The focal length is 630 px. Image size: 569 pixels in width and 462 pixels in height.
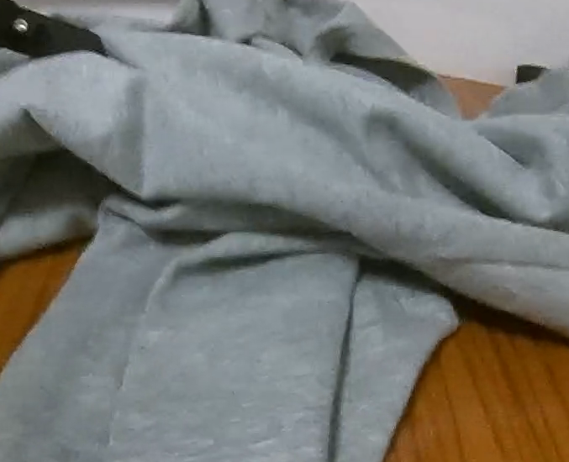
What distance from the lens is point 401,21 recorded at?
20.72 inches

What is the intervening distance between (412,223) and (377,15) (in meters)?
0.381

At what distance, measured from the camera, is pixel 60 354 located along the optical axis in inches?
6.16

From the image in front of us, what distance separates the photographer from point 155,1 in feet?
1.636

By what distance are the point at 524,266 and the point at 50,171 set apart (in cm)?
17.3

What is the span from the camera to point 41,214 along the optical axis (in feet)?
0.724

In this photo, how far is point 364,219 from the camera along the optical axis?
7.70 inches

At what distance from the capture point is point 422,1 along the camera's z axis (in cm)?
51.8

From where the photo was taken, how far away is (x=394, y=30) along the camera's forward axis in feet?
1.736

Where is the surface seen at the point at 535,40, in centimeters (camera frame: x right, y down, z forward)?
(23.4, -18.8, 53.9)

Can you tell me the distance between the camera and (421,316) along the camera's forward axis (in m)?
0.198

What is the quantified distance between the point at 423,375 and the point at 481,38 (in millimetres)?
442

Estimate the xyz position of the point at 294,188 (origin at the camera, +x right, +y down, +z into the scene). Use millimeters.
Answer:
(3, -13, 198)

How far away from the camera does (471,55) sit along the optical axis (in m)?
0.545

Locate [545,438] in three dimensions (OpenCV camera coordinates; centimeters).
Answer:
(7.6, 5.5, 16.2)
